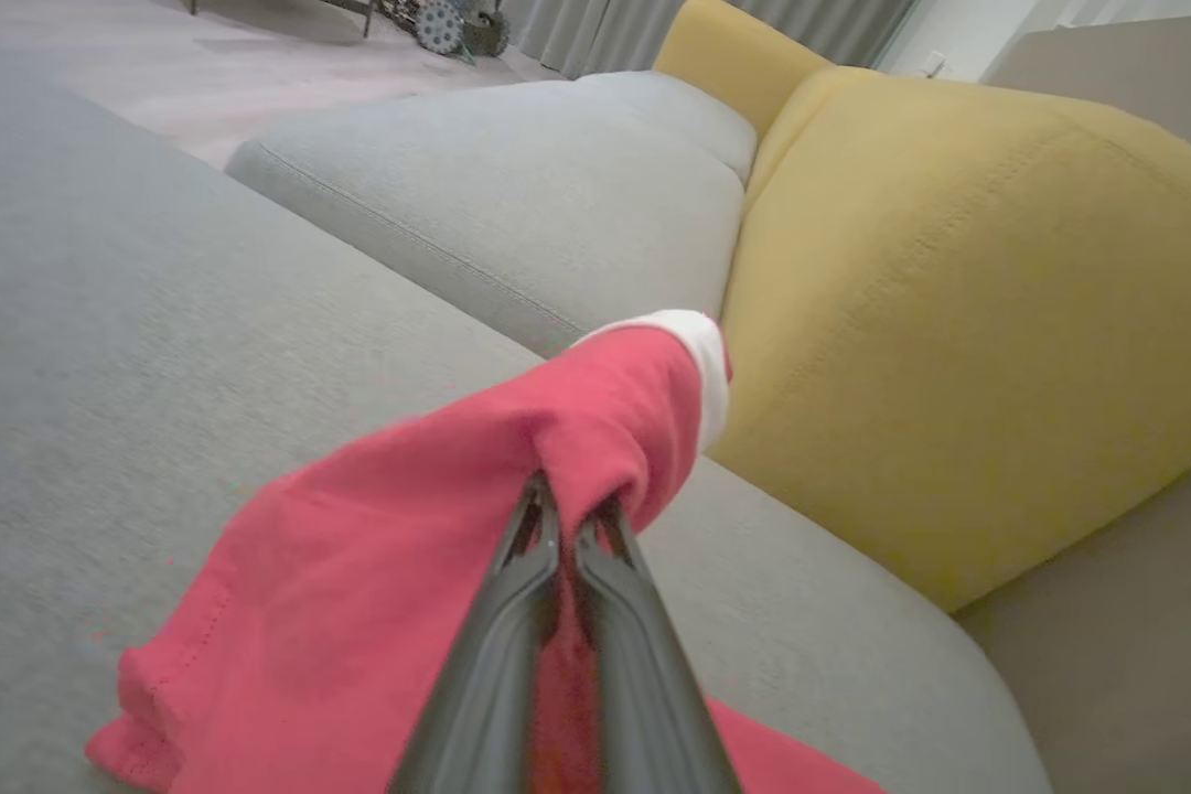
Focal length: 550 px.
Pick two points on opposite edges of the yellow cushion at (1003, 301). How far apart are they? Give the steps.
Real size ≈ 43.1 cm
Endpoints: (956, 606), (1035, 95)
Size in pixels = √((1035 - 956)² + (606 - 95)²) = 517 px
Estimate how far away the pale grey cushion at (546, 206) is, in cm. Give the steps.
Real size ≈ 50.2 cm
Endpoints: (370, 105), (720, 307)
Size in pixels = √((720 - 370)² + (307 - 105)²) = 404 px
Distance = focal length · real size / size in pixels = 550 · 50.2 / 404 = 68.3 cm
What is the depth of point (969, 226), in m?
0.362
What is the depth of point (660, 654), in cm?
6.5
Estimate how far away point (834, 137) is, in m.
0.812
